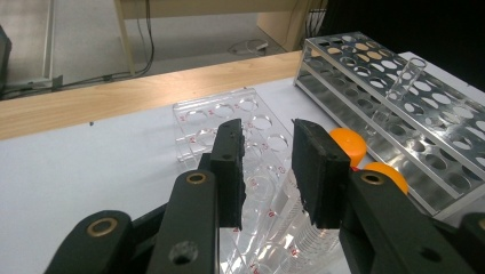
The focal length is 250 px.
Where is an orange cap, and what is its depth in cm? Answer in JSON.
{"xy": [348, 138], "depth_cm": 12.8}
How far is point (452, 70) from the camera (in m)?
0.96
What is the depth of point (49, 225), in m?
0.20
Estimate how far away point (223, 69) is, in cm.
42.7
